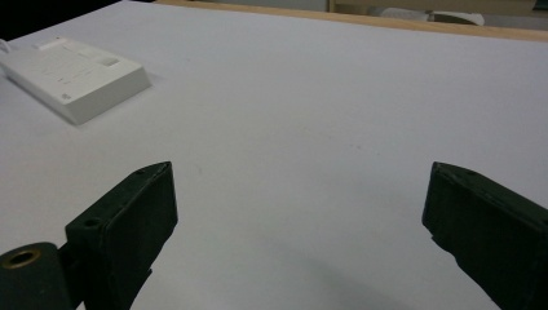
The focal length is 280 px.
Going by depth from the camera, is the spot at [74, 76] the nearer one relative to the spot at pixel [357, 262]? Answer yes or no.
no

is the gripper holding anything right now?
No, there's nothing between the fingers.

How far does the spot at pixel [63, 158] lie from the point of view of this shot? [centimetres] Just the number.
23.4

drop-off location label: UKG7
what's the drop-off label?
UKG7

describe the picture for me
Two dark gripper fingers are spread open over a white tabletop, with a flat white device at the upper left.

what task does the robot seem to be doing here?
No clear task is visible; the gripper is just open over a mostly empty table.

